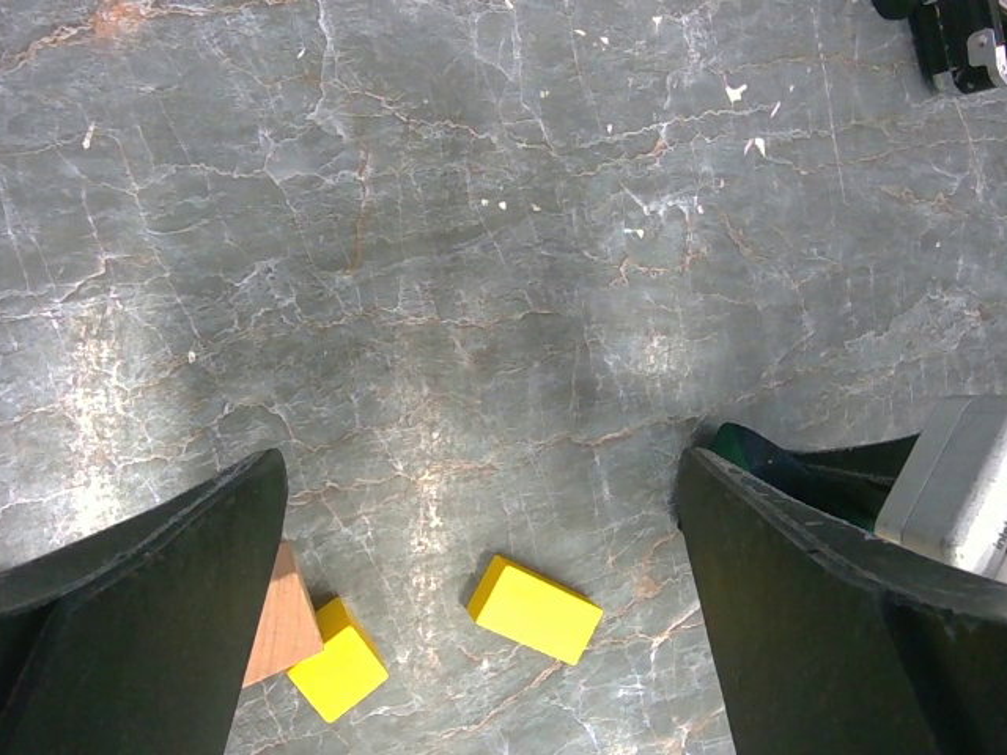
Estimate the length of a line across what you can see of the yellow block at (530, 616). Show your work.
True size ≈ 2.7 cm
Endpoints: (518, 642), (549, 580)
Size in pixels = √((549 − 518)² + (642 − 580)²) = 69 px
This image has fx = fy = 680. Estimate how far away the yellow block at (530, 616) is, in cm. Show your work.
Depth = focal length × true size / size in pixels = 680 × 2.7 / 69 = 26.6 cm
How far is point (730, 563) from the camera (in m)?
0.117
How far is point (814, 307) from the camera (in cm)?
31.4
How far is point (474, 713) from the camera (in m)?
0.273
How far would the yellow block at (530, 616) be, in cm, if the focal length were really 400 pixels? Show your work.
Depth = focal length × true size / size in pixels = 400 × 2.7 / 69 = 15.7 cm
